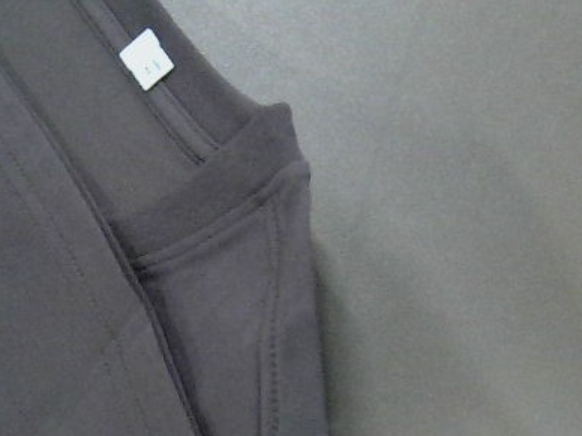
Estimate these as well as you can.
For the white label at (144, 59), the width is 13 millimetres.
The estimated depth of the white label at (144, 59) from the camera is 242 millimetres.
